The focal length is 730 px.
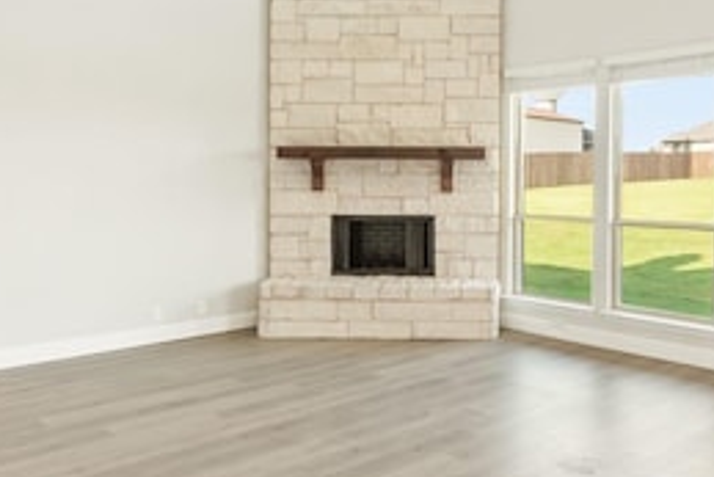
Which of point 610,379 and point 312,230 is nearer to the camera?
point 610,379

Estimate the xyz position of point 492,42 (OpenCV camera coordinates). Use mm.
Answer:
(1246, -1786, 6401)

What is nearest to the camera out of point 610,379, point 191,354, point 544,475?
point 544,475

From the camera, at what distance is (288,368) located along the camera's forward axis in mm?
5433

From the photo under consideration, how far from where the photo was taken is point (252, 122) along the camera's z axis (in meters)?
6.80

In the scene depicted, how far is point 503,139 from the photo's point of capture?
21.4 ft

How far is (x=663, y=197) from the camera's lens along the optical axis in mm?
5592

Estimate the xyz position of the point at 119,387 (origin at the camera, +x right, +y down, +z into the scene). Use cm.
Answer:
(-151, 94, 503)

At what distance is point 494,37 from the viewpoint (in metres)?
6.39

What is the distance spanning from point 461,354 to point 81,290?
2980mm

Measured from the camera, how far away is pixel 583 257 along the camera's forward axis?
7.01 m

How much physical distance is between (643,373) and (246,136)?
13.0 feet

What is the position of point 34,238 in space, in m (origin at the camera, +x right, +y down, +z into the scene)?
(-2.34, -0.03, 5.67)

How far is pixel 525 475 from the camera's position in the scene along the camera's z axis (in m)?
3.43

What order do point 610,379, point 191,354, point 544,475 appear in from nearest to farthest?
point 544,475, point 610,379, point 191,354

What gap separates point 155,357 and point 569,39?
13.7ft

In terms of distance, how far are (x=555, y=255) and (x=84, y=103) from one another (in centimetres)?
415

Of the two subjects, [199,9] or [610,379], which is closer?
[610,379]

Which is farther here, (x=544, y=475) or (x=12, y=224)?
(x=12, y=224)

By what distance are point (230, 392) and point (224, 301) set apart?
1968 millimetres

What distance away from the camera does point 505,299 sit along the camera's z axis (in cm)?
660

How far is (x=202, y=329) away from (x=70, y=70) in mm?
2399

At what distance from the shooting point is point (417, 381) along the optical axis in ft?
16.4
